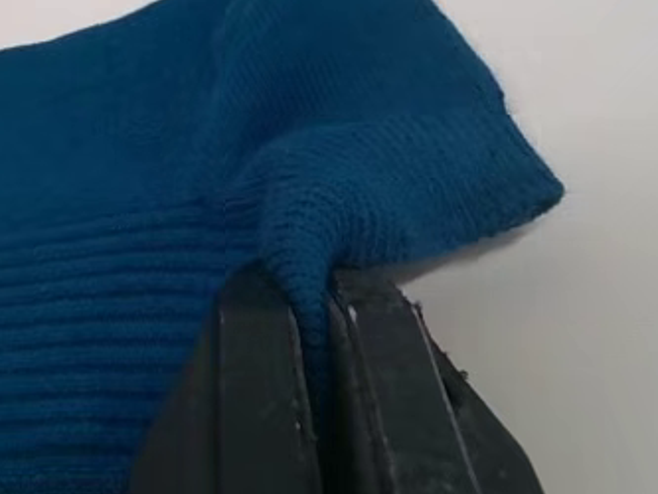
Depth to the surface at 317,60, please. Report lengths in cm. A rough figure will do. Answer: about 12 centimetres
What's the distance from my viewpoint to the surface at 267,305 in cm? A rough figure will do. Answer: about 8 centimetres
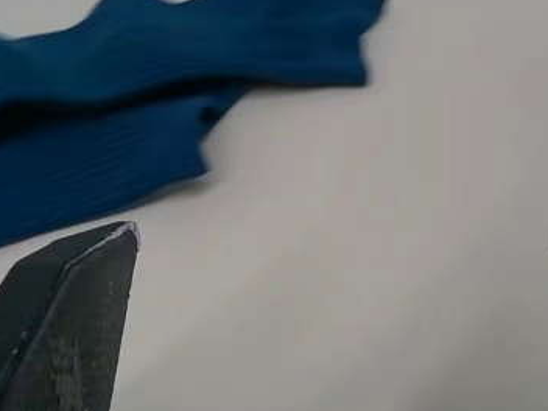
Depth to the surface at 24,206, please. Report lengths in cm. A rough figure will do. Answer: about 19 centimetres
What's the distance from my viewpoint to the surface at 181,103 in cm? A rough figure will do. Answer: about 21 centimetres
